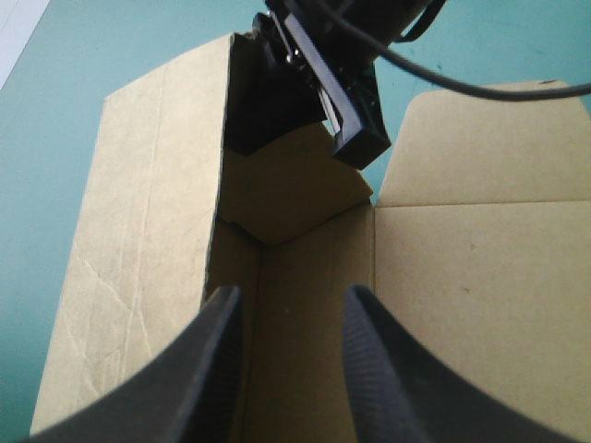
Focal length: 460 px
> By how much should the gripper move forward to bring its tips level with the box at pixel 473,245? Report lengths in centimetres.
19.5cm.
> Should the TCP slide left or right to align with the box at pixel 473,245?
Right.
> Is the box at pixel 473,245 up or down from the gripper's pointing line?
Down.
